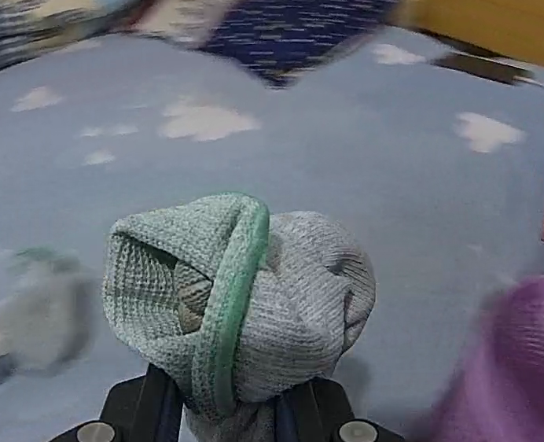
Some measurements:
d(the bed at (307, 178), the loose grey sock at (39, 321)) - 30.9 cm
nearer the camera, the green cuff at (237, 289) or the bed at (307, 178) - the green cuff
the loose grey sock at (39, 321)-point (242, 387) closer to camera - point (242, 387)
point (451, 72) vs point (82, 406) farther - point (451, 72)
viewer distance to point (468, 124) - 61.4 cm
measured depth of point (129, 163) - 54.4 cm
the green cuff at (237, 289) distance from point (505, 95) - 70.2 cm
